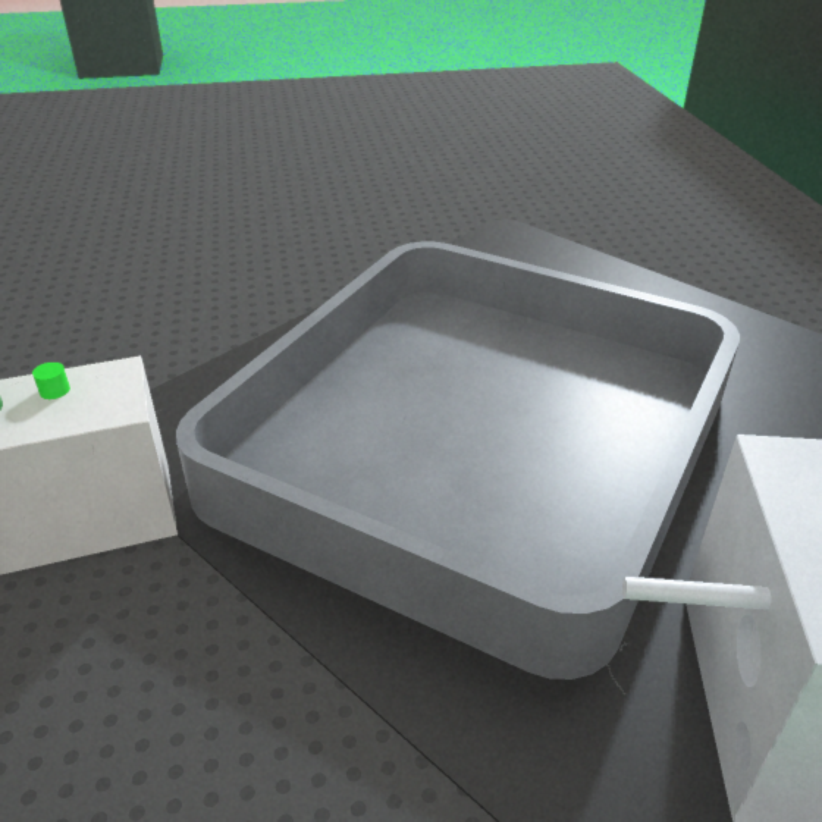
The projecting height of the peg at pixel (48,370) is 1 centimeter.
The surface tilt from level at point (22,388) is 0 deg.
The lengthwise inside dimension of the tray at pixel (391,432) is 25 centimeters.
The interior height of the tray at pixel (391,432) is 4 centimeters.
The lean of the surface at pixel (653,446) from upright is 90 deg.
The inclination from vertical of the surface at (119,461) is 0 deg.
